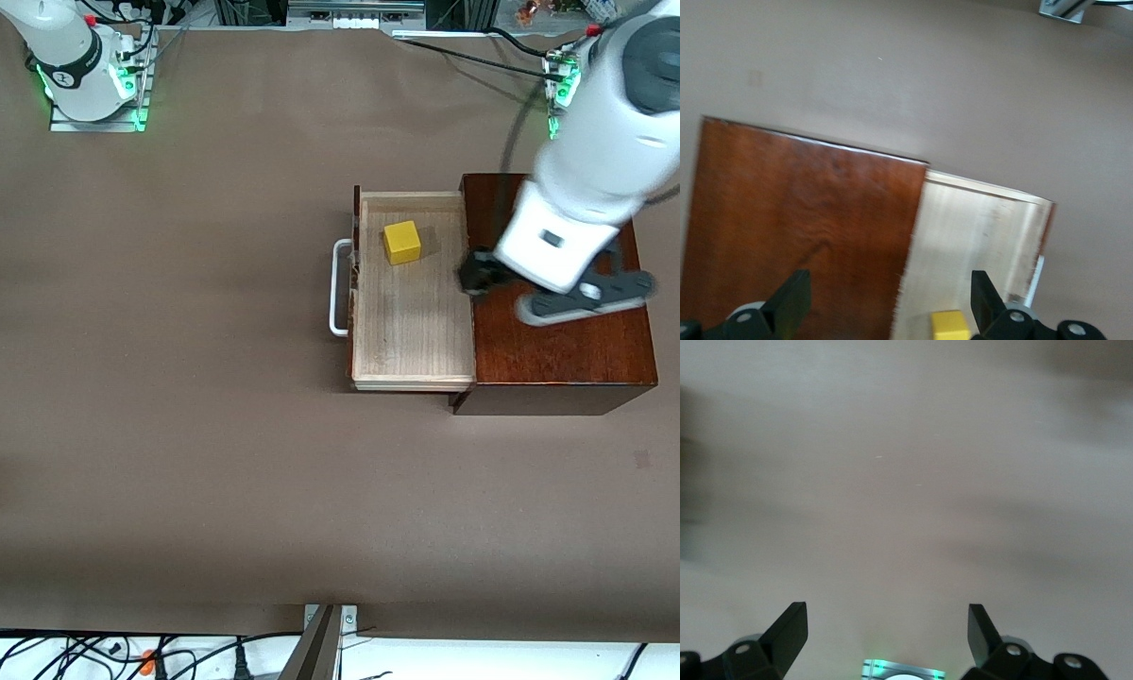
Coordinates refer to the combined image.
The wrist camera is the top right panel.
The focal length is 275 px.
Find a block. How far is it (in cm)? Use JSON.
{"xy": [950, 325], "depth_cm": 40.7}
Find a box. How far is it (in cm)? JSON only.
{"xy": [793, 227], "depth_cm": 31.5}
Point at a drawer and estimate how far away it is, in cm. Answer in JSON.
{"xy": [977, 233], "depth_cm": 42.5}
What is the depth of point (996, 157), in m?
0.533
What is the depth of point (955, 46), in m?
0.508
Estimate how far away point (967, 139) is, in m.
0.527
